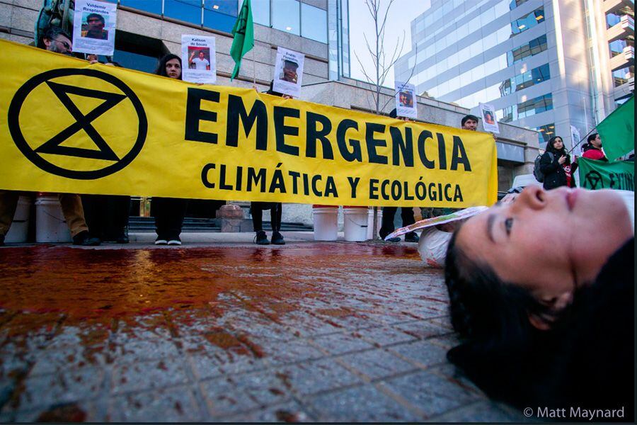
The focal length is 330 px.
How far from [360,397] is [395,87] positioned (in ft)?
18.6

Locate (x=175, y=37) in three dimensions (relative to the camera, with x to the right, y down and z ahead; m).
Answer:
(-5.15, -6.27, 11.95)

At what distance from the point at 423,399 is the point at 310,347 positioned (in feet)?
1.21

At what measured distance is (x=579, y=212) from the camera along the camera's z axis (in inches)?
36.5

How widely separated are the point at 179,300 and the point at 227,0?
1505 centimetres

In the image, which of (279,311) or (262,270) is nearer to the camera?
(279,311)

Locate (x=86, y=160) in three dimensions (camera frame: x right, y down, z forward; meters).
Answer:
(-2.43, -0.54, 3.48)

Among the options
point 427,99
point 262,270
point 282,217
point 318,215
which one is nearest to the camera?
point 262,270

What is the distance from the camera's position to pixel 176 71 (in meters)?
4.40

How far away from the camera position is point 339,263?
303 cm

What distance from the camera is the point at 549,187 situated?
578 cm

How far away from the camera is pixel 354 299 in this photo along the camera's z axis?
1.62 metres

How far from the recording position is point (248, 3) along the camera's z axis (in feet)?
16.7

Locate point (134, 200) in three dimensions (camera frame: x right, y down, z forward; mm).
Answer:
(-5221, -352, 9453)

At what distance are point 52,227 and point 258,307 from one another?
431 centimetres

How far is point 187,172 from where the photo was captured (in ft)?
12.9

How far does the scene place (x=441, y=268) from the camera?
267 cm

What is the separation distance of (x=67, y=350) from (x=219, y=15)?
1498 cm

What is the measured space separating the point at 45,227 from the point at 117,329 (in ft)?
14.0

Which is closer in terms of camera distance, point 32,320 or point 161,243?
point 32,320

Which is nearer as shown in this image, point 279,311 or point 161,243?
point 279,311

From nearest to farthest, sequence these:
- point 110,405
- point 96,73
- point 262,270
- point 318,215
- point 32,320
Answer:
1. point 110,405
2. point 32,320
3. point 262,270
4. point 96,73
5. point 318,215

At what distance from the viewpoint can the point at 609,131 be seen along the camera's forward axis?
641cm
